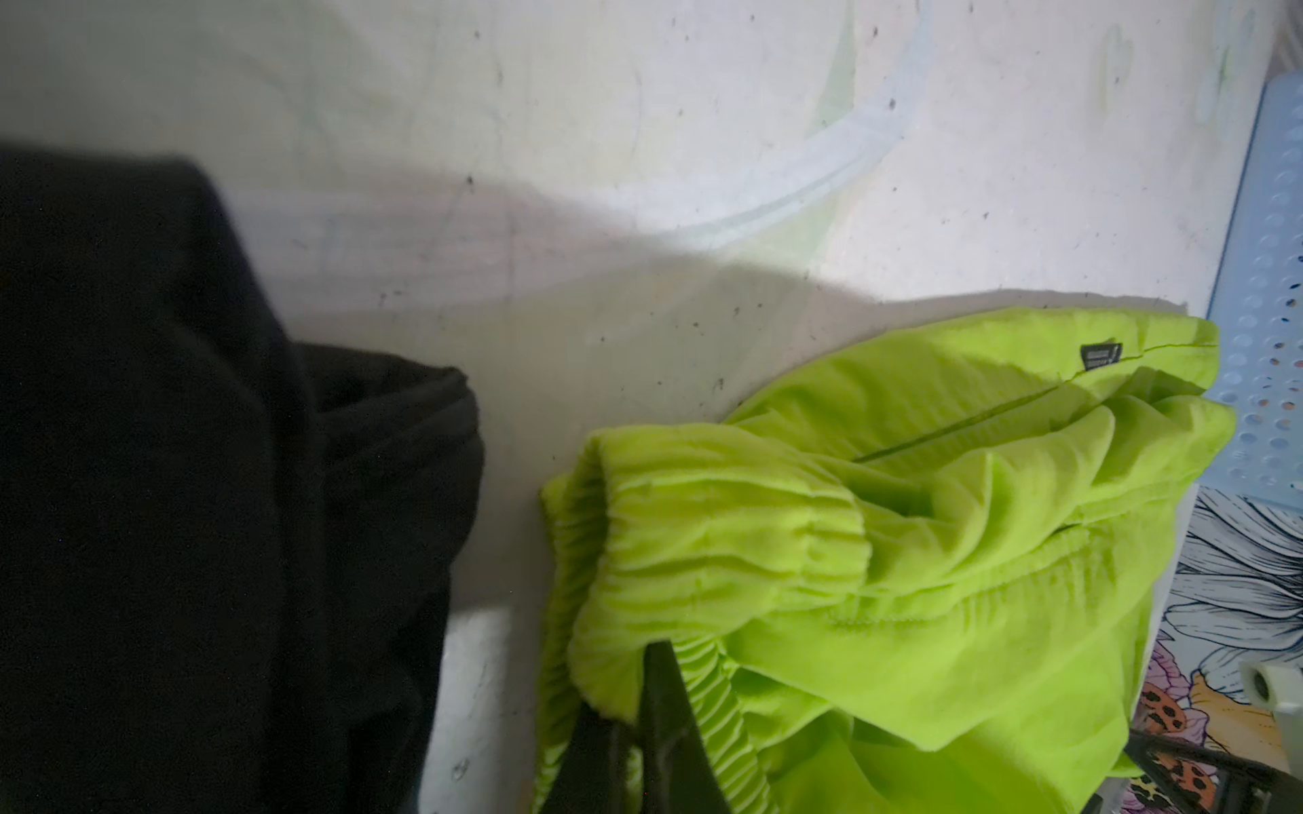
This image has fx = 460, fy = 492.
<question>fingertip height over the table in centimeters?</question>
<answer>2.2 centimeters.</answer>
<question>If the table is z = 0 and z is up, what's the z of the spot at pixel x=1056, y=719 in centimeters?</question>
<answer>3.1 centimeters.</answer>
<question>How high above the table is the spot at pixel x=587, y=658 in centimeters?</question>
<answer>2.9 centimeters.</answer>
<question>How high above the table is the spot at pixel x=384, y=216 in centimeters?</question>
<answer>0.0 centimeters.</answer>
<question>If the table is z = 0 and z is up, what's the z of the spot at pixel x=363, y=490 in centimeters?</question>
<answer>2.0 centimeters.</answer>
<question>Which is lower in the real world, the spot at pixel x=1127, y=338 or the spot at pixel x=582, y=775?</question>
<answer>The spot at pixel x=1127, y=338.</answer>
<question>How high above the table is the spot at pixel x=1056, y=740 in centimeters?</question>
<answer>3.3 centimeters.</answer>
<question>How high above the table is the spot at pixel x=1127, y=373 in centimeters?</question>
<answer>1.9 centimeters.</answer>
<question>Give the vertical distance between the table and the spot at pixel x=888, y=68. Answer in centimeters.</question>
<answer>0.0 centimeters.</answer>
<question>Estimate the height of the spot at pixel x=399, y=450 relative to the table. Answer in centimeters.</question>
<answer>1.7 centimeters.</answer>
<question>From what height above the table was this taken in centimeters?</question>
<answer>9.2 centimeters.</answer>
